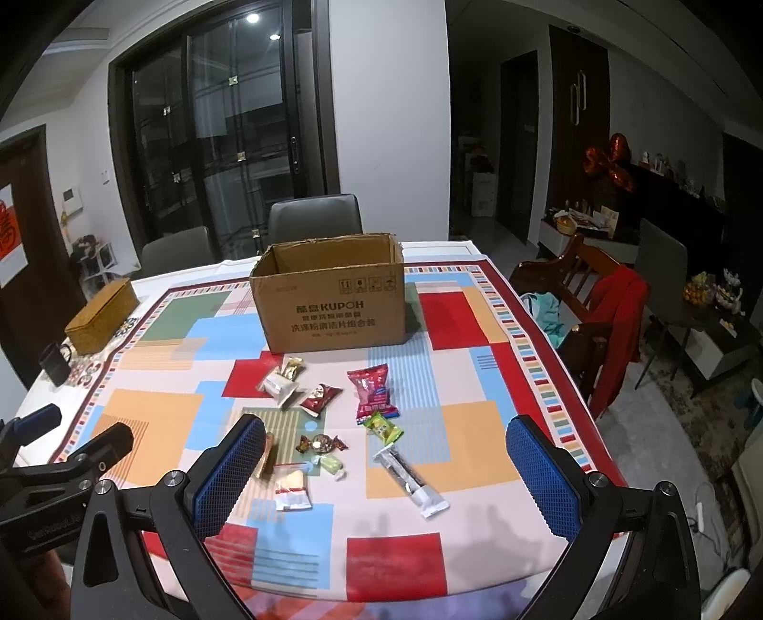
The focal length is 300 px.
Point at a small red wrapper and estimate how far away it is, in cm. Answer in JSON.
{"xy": [324, 392], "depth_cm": 40.2}
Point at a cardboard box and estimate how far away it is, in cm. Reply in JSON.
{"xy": [322, 294], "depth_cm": 42.4}
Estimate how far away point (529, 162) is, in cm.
237.3
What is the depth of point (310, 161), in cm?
142.2
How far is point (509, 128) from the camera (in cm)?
263.5
